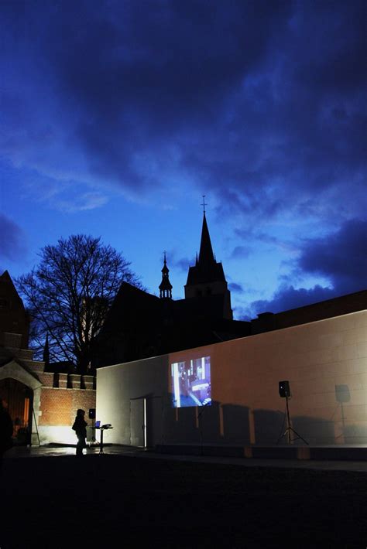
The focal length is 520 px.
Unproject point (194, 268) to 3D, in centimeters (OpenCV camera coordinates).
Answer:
(149, -77, 6981)

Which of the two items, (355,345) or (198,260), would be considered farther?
(198,260)

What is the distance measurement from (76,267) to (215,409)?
13744 mm

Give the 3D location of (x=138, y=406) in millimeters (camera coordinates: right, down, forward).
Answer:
(-1796, 5326, 21172)

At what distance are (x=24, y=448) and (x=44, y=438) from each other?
2623mm

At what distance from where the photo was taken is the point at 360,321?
43.5ft

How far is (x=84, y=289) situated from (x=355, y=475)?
2198 cm

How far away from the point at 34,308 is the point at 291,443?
17519 mm

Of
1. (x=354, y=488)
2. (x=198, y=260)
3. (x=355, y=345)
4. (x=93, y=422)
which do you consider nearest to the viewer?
(x=354, y=488)

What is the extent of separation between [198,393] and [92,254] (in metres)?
13.1

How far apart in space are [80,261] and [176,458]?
16.5 m

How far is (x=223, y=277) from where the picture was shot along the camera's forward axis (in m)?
67.9

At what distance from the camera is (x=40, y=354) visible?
3031 cm

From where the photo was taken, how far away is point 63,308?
92.1 feet

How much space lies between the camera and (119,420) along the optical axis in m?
22.6

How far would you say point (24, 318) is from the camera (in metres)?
29.4

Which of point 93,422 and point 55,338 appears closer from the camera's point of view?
point 93,422

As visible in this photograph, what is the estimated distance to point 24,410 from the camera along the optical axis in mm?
23891

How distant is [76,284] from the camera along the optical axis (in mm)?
28094

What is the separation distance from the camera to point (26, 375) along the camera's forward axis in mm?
23766

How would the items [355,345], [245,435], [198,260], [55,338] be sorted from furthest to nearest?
[198,260]
[55,338]
[245,435]
[355,345]

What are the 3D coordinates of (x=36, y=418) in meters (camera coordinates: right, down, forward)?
(-6.65, 6.54, 23.78)

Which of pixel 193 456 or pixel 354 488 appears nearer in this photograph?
pixel 354 488
